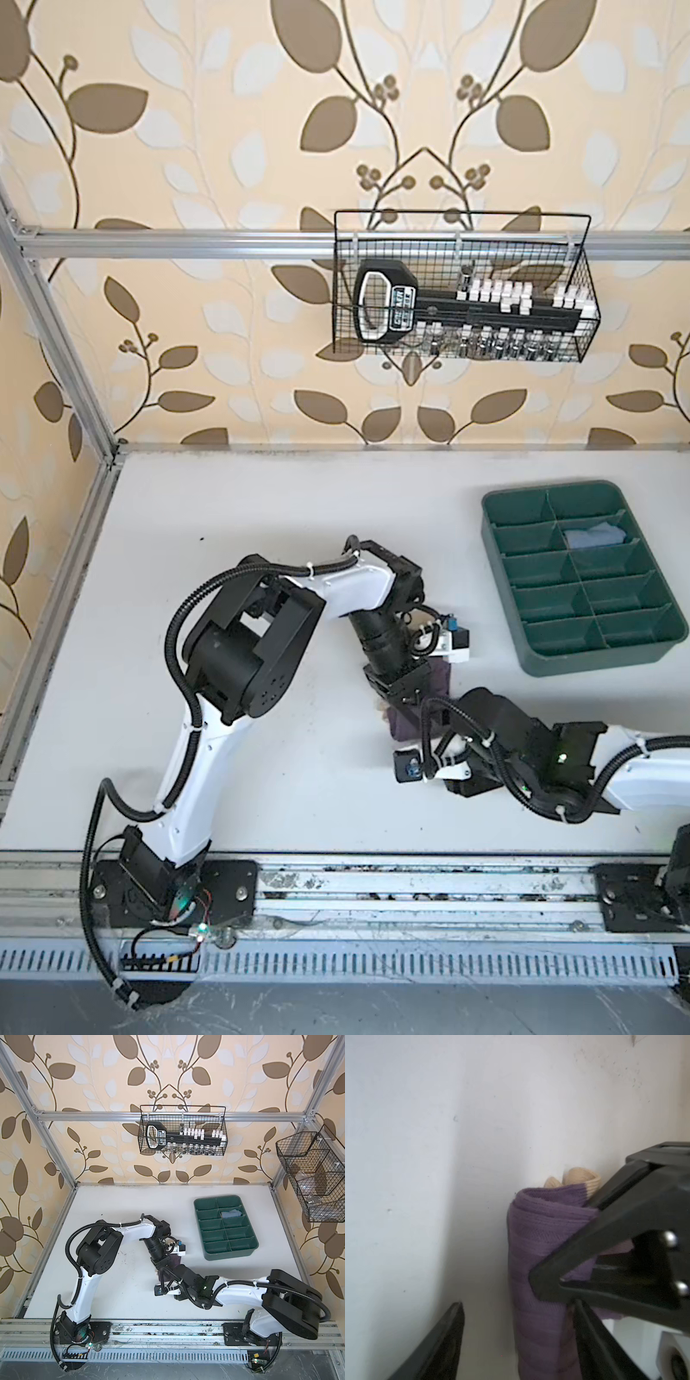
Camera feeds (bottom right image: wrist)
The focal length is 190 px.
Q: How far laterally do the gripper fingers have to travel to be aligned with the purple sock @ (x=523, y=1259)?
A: 0.4 cm to the right.
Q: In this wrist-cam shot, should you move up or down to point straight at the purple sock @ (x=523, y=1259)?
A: Up.
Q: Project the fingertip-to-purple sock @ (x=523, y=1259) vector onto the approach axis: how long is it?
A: Roughly 1.7 cm.
